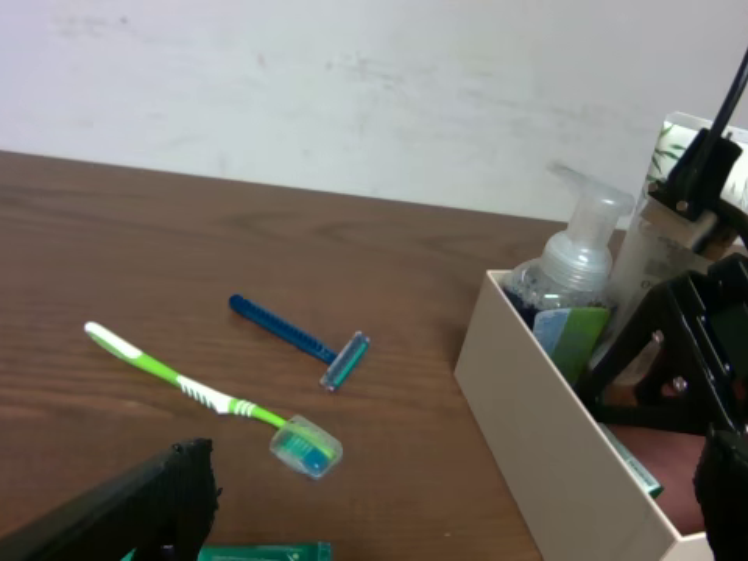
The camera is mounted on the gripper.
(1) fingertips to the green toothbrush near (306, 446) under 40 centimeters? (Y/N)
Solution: Y
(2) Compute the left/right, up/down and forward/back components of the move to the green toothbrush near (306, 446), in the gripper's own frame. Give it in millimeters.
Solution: left by 80, down by 138, forward by 146
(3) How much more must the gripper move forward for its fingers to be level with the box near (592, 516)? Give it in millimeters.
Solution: 85
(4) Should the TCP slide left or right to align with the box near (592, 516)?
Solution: right
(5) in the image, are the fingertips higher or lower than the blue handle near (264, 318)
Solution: lower
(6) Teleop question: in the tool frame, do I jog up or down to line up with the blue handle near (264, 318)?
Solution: down
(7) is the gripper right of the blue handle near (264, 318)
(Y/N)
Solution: Y
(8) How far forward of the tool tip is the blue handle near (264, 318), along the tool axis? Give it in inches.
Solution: 10.0
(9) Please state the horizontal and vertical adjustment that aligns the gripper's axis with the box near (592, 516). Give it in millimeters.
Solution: right by 66, down by 121
